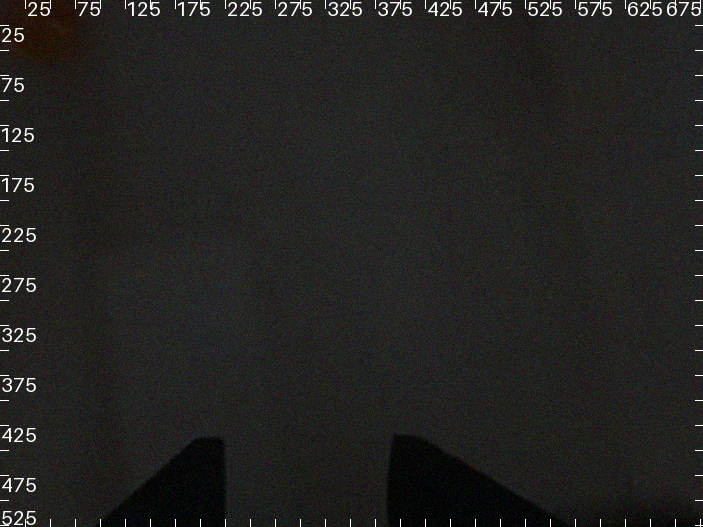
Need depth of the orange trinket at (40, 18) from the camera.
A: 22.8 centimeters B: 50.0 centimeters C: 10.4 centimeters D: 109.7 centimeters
A: 22.8 centimeters
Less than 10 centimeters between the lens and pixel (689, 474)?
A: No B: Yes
A: No
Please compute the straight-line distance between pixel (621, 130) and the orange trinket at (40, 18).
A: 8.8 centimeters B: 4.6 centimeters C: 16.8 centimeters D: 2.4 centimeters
C: 16.8 centimeters
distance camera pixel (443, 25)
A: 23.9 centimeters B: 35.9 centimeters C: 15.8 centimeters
A: 23.9 centimeters
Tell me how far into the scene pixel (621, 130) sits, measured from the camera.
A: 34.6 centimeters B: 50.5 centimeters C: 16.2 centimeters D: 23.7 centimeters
D: 23.7 centimeters
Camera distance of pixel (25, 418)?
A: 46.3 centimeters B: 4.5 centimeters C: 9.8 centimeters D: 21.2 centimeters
D: 21.2 centimeters
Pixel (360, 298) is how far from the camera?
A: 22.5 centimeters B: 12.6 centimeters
A: 22.5 centimeters
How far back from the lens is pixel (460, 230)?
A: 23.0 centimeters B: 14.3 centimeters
A: 23.0 centimeters
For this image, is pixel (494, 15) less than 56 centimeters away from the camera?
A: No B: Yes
B: Yes
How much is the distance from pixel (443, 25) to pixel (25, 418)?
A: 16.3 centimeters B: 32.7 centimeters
A: 16.3 centimeters
